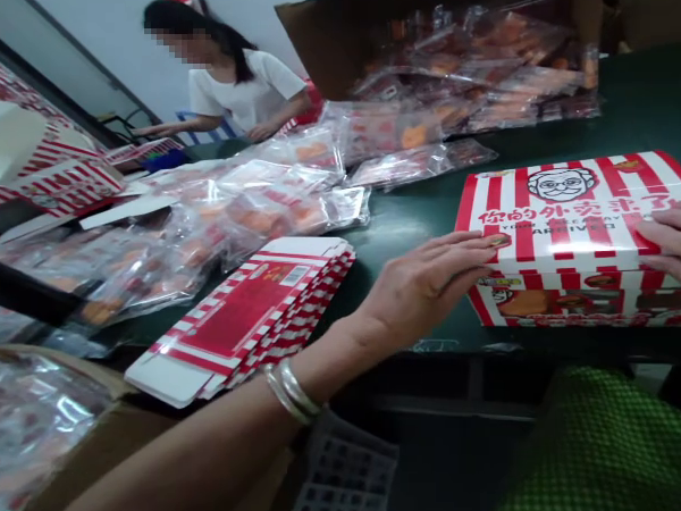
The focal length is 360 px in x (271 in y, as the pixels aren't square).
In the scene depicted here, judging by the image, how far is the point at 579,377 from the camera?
1.577 ft

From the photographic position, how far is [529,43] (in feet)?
2.330

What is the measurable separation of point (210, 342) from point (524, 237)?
389 millimetres

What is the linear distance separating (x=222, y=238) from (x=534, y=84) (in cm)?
74.8

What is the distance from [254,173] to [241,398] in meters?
0.716

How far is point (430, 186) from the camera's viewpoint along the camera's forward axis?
26.93 inches

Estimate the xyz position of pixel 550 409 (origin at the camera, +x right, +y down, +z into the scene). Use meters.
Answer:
(0.284, 0.277, 0.465)

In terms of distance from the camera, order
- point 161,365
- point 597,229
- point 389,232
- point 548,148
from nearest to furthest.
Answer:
point 597,229, point 161,365, point 389,232, point 548,148

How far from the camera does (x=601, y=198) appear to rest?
0.263 meters

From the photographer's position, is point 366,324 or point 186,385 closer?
point 366,324

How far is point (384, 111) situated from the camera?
807 millimetres

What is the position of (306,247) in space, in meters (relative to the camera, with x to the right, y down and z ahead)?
(-0.045, -0.017, 0.555)

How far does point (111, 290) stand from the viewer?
75.8 centimetres

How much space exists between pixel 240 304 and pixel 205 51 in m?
1.349

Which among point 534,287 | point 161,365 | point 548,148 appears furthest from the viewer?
point 548,148

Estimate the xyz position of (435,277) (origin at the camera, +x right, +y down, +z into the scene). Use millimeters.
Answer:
(65, 20, 237)

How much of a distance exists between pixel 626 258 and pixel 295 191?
0.592 m

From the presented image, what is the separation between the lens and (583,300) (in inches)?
10.93

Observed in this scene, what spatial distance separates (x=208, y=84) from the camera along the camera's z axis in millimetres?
1476

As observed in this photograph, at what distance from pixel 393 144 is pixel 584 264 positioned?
623 mm

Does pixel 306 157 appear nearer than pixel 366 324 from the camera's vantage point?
No

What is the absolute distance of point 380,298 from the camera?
255 millimetres

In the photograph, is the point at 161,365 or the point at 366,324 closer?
the point at 366,324
